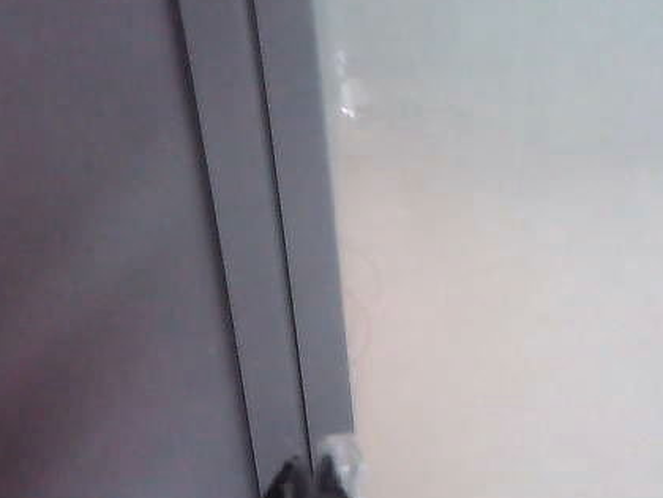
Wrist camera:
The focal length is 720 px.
How far must you still advance to be level with the grey metal frame post located at (254, 211) in centimeters? Tell me briefly. -> 21.5 centimetres more.
If the gripper were to line up with the grey metal frame post located at (254, 211), would it shift left or right? Tell me briefly. -> For the grey metal frame post located at (254, 211), it's left.
